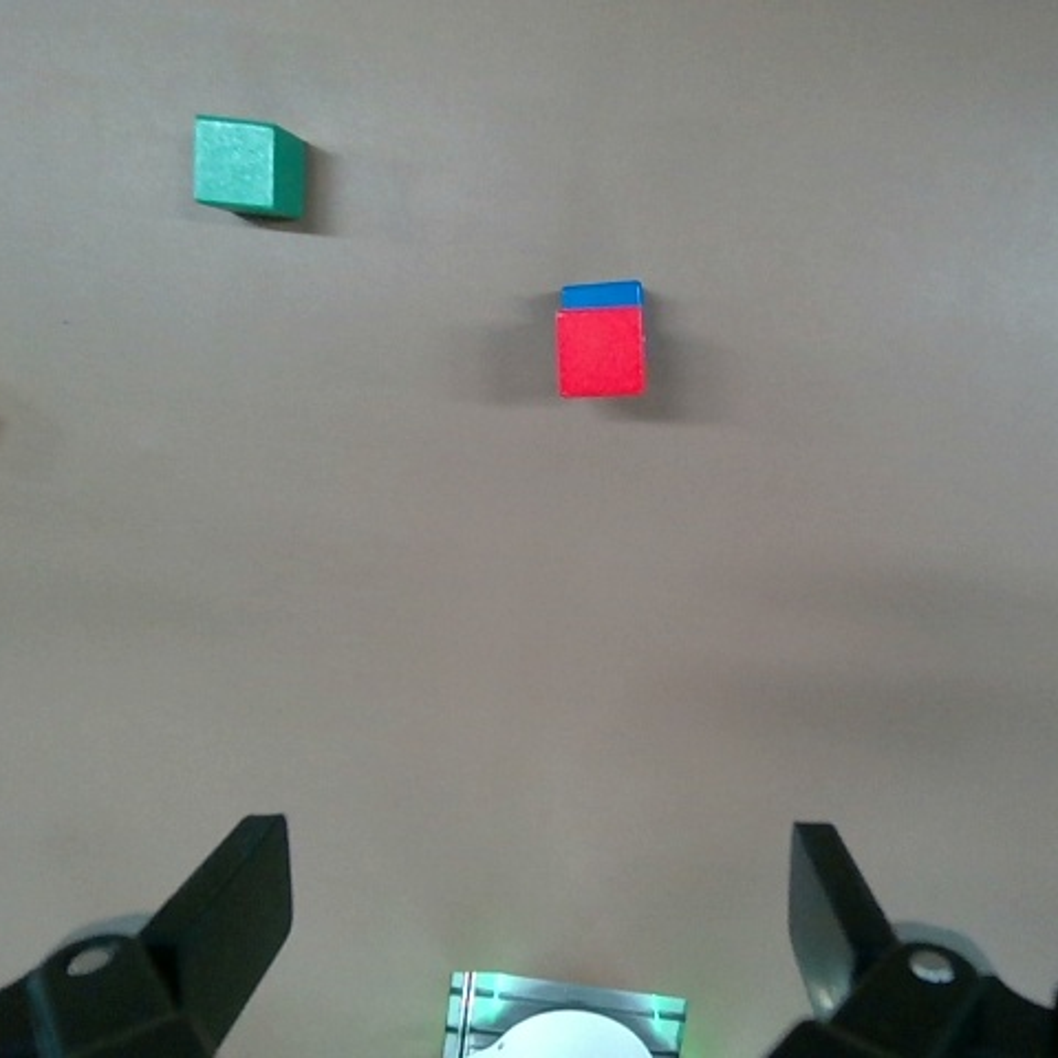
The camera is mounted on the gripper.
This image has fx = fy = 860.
I'm curious how wide the red block at (x=596, y=340) is.
1: 116 mm 2: 177 mm 3: 77 mm 4: 50 mm
4

Guess how far the green cube at (x=250, y=164) is from the lens.
1: 871 mm 2: 501 mm
2

Can you estimate how wide the green cube at (x=250, y=164) actually is?
1: 63 mm 2: 40 mm
1

What is the depth value of the red block at (x=596, y=340)?
1: 744 mm 2: 497 mm
2

